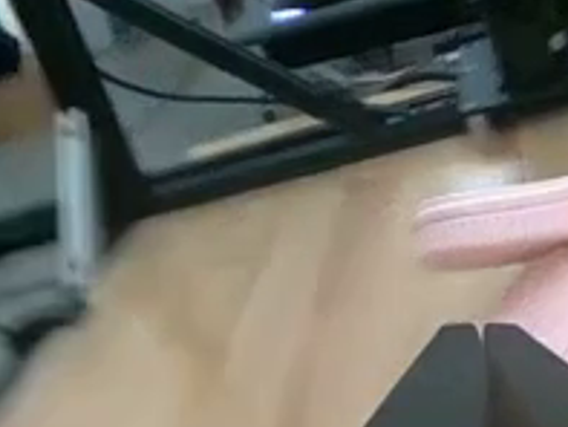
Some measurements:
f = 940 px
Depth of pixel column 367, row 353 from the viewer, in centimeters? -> 48.9 centimeters.
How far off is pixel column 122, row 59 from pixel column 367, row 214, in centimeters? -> 27.3 centimeters.
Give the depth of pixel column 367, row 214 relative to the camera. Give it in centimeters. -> 66.7 centimeters.
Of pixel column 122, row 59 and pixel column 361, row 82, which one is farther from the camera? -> Pixel column 361, row 82.
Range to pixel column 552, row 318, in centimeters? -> 36.7 centimeters.
